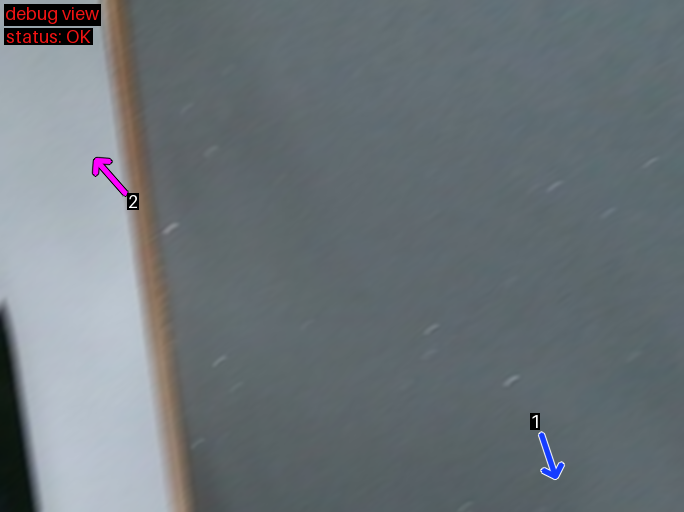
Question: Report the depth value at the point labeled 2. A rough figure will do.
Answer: 0.28 m

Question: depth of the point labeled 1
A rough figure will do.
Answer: 0.31 m

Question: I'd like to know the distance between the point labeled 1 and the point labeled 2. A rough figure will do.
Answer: 0.17 m

